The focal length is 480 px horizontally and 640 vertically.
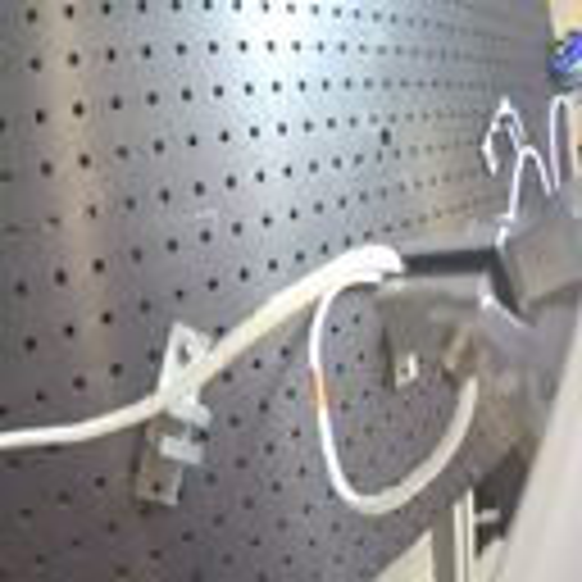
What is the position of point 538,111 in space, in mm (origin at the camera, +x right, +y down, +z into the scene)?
(353, -200, 613)

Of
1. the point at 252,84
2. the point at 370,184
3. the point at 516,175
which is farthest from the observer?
the point at 516,175

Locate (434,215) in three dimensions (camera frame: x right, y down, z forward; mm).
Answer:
(139, -59, 462)

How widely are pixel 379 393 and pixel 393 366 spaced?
0.072 feet

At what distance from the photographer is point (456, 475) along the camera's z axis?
1.596 feet

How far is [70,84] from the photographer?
0.853ft

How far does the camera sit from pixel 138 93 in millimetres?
286

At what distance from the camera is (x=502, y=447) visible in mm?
545

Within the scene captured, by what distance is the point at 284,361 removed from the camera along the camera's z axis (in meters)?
0.35

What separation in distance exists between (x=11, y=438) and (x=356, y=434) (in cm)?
27.0

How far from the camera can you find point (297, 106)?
36.0 centimetres

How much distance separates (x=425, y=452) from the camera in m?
0.45

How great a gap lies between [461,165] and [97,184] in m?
0.37

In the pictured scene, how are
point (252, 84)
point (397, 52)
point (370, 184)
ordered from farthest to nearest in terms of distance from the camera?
point (397, 52) > point (370, 184) > point (252, 84)

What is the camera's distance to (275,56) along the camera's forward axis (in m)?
0.35

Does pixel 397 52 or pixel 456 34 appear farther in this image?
pixel 456 34

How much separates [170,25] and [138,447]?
21.2cm

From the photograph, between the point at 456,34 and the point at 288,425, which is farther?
the point at 456,34

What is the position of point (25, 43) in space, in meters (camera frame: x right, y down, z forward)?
(-0.162, -0.114, 0.242)

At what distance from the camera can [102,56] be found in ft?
0.89

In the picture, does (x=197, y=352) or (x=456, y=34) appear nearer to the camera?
(x=197, y=352)

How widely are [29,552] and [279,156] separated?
26.7 centimetres

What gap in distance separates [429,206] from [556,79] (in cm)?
40.4
